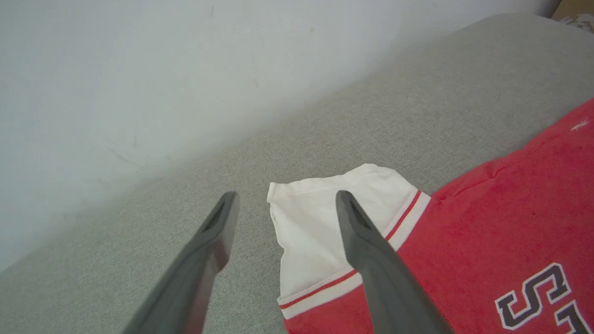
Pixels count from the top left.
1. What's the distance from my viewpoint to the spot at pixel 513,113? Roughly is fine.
around 11 in
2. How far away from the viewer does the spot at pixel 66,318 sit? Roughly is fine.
around 9 in
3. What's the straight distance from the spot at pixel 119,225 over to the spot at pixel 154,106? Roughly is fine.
around 7 in
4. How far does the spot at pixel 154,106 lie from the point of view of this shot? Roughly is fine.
around 14 in
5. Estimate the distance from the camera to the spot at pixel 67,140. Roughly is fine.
around 13 in
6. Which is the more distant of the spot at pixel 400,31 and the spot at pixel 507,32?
the spot at pixel 400,31
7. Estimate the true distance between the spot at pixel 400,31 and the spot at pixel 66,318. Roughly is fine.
around 27 in
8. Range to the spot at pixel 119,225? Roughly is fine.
around 12 in
